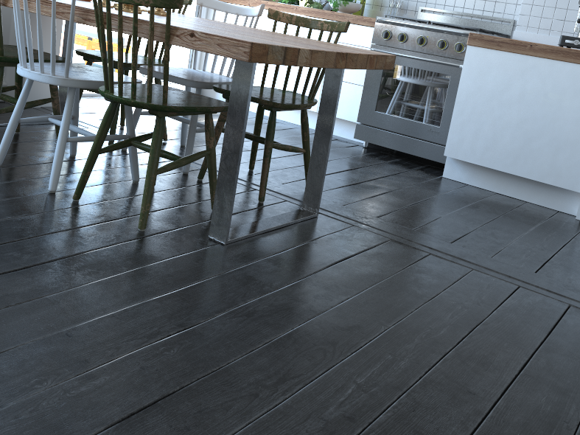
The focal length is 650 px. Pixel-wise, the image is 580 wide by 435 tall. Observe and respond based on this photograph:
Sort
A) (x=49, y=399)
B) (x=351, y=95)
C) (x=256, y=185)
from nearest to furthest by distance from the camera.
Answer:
(x=49, y=399) → (x=256, y=185) → (x=351, y=95)

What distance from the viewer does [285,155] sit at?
381cm

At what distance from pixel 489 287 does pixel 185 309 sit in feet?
3.67

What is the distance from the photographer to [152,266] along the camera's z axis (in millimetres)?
2019

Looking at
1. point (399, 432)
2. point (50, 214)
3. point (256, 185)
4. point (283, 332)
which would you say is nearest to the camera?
point (399, 432)

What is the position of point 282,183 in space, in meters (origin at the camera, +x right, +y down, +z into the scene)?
(-0.04, -0.17, 3.19)

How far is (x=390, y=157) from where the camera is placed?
428 centimetres

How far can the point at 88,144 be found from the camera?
3.29 meters

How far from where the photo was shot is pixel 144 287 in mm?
1881

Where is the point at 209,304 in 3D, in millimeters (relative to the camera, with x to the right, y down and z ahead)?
(-224, 237, 1851)

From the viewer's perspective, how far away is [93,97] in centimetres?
455

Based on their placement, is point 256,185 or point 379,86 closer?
point 256,185

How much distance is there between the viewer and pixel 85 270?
1.93 metres

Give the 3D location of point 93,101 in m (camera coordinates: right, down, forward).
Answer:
(-1.37, -0.80, 4.42)

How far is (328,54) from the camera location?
7.47ft

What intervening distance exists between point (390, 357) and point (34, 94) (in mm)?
3003

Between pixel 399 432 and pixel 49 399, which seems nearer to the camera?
pixel 49 399

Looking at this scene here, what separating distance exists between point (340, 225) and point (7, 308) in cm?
143

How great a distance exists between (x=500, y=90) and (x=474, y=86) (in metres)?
0.15

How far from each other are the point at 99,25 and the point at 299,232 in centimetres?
107

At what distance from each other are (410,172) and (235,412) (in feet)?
9.03

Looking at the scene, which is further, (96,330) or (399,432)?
(96,330)

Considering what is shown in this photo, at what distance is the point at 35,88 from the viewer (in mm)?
3858
